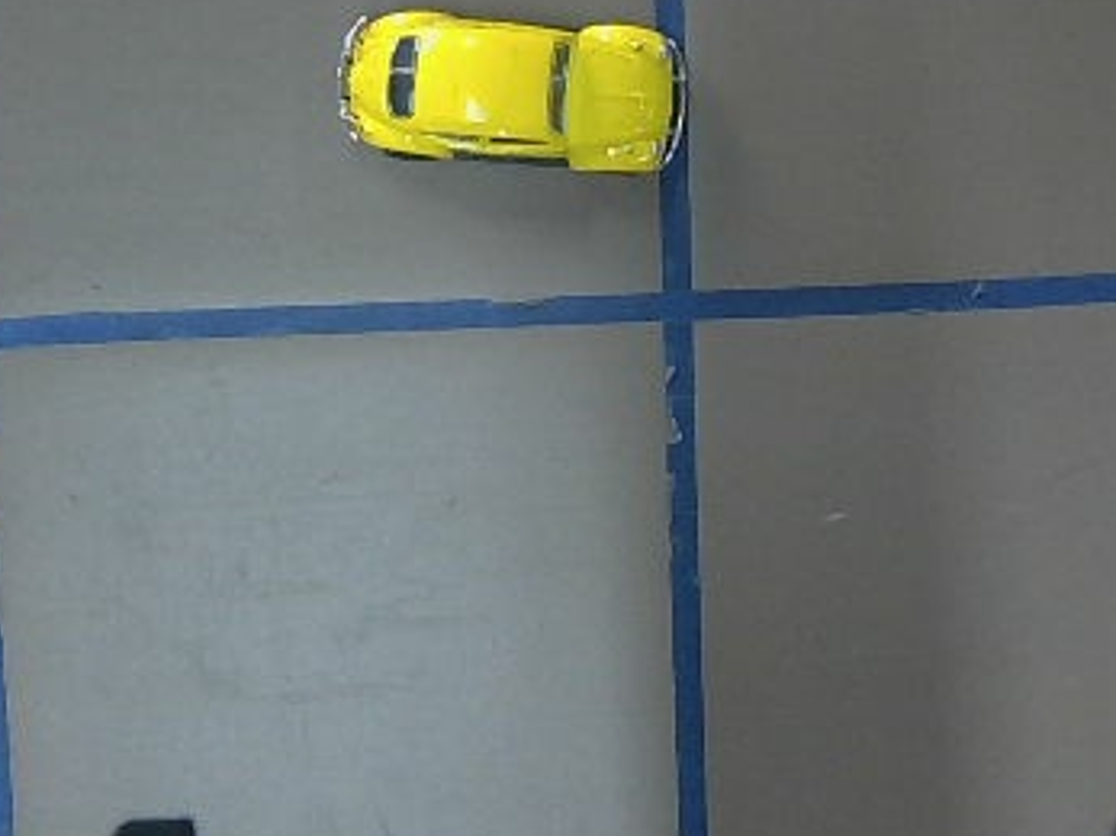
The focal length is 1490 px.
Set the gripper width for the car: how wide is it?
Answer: 42 millimeters
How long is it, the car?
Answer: 113 millimeters
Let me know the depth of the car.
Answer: 463 millimeters
